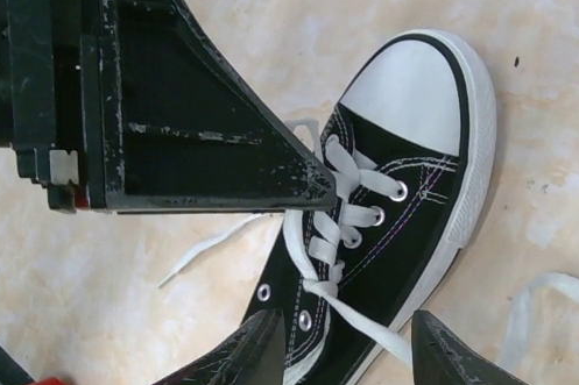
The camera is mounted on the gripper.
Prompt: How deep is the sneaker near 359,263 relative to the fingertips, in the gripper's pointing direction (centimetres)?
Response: 7.2 centimetres.

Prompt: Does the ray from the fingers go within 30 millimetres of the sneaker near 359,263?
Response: No.

